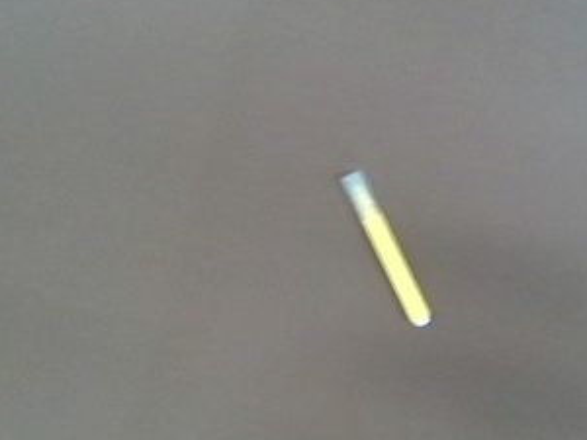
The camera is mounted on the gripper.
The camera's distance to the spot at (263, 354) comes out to 0.595 m.
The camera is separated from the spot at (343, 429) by 0.612 m.
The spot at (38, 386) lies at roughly 0.602 m from the camera.
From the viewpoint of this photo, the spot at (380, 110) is 0.547 m away.
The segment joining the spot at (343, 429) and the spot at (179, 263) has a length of 0.190 m.
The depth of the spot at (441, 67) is 0.539 m.
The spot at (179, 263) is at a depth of 0.577 m.
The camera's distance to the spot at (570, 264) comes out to 0.576 m.
